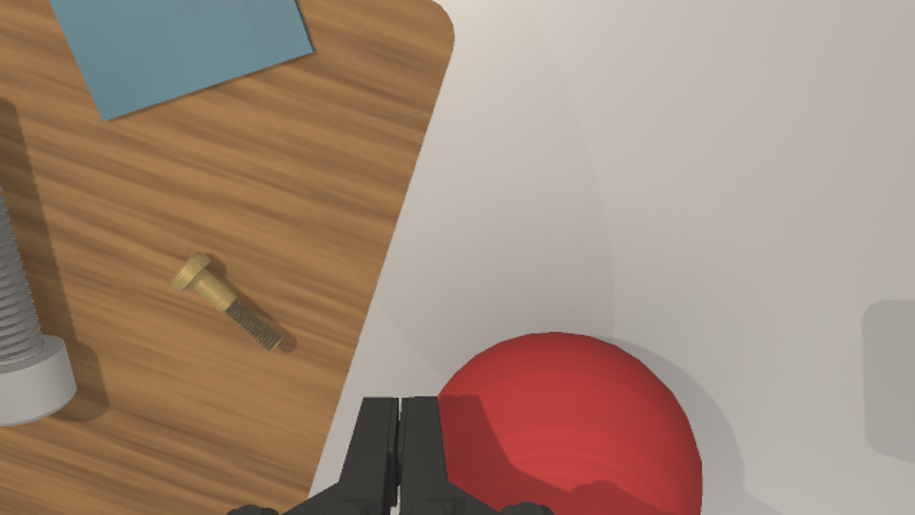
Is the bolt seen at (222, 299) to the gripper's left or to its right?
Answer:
From what I can see, left.
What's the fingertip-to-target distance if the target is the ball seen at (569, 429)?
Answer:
Roughly 1.3 inches.
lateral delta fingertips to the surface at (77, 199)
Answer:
Just about 3.5 inches left.
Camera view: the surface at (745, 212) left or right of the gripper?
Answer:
Right, I think.
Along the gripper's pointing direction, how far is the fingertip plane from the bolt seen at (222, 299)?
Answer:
2.2 inches or so.
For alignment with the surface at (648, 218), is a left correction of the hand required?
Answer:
no
